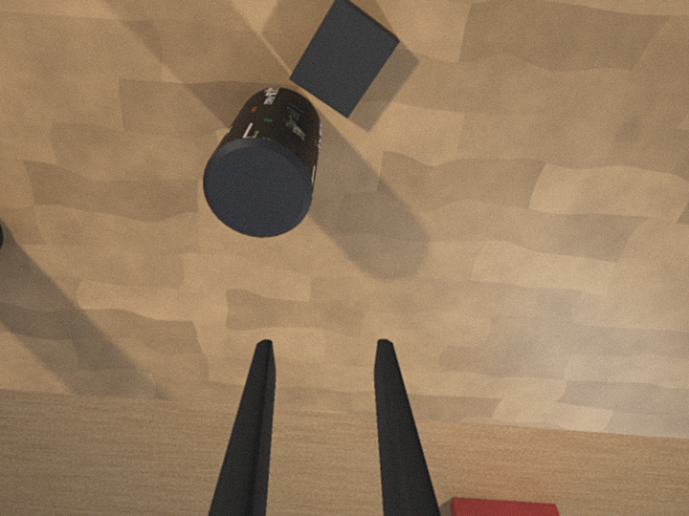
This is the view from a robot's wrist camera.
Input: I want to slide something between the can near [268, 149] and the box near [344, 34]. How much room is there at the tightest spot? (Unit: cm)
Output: 0.9
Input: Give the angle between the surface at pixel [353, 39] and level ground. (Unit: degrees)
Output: 0
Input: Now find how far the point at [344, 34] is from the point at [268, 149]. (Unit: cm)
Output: 11.7
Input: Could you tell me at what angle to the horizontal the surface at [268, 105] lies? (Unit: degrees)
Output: 90
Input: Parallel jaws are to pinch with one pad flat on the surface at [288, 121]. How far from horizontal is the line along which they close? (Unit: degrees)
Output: 0
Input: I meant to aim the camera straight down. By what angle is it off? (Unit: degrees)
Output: 33
